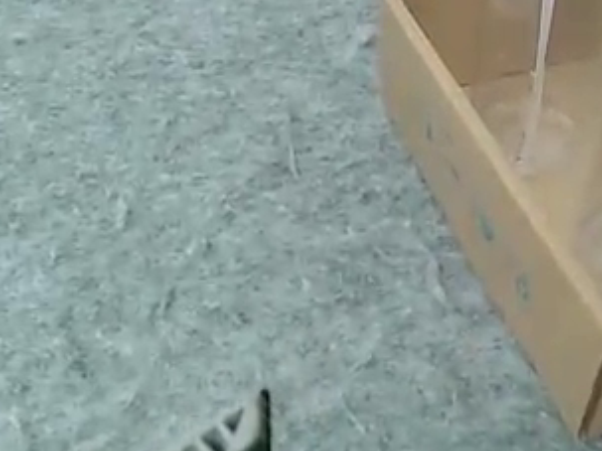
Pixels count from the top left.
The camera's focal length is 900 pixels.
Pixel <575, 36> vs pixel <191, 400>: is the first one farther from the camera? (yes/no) Yes.
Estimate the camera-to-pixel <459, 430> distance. 24.3 centimetres.
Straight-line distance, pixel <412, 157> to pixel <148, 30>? 13.2 centimetres.
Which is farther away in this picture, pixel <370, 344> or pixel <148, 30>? Pixel <148, 30>.
